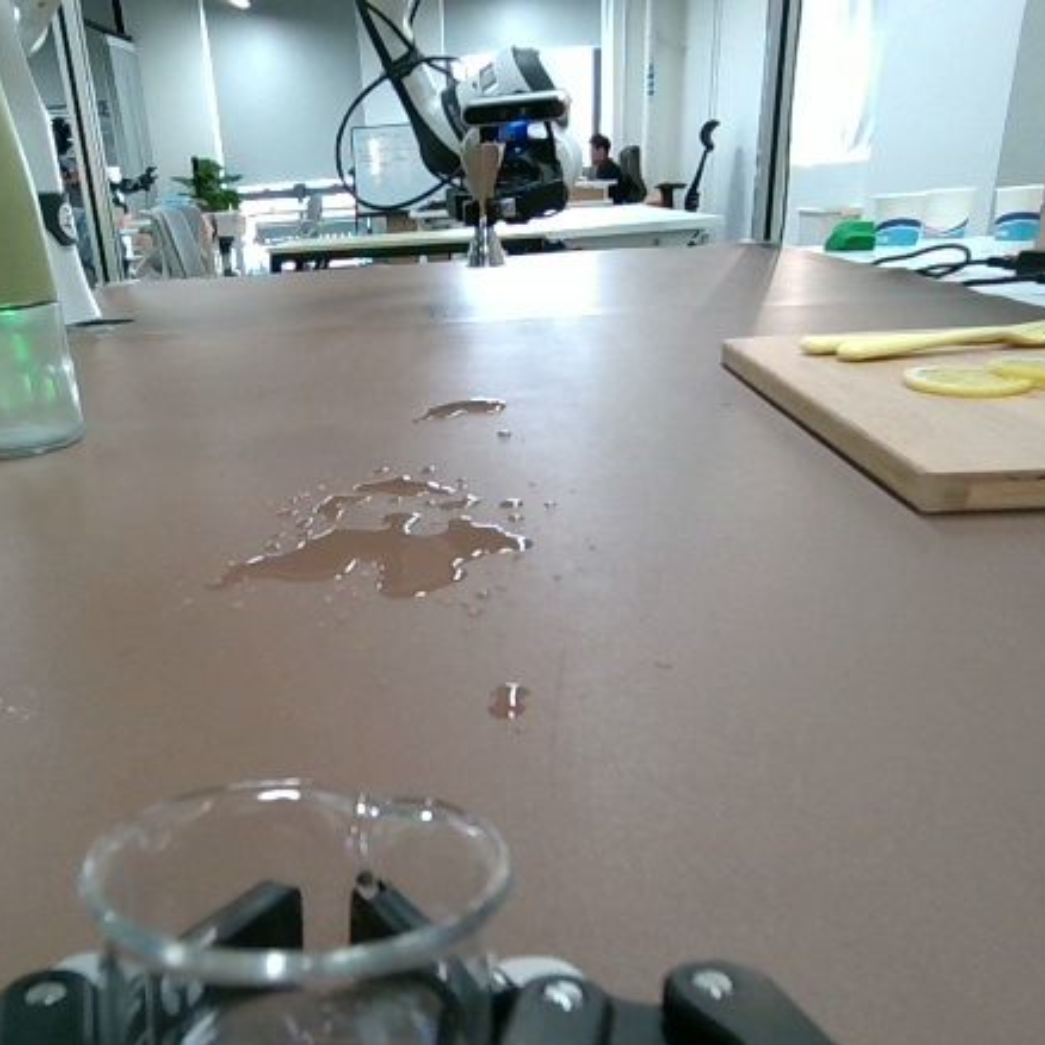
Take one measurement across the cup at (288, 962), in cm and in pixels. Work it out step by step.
Real size ≈ 5.2 cm
Edges: (101, 962), (490, 962)
Size in pixels = 490 − 101 = 389 px
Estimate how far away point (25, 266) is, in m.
0.51
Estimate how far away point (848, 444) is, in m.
0.43
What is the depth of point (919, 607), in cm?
28.5
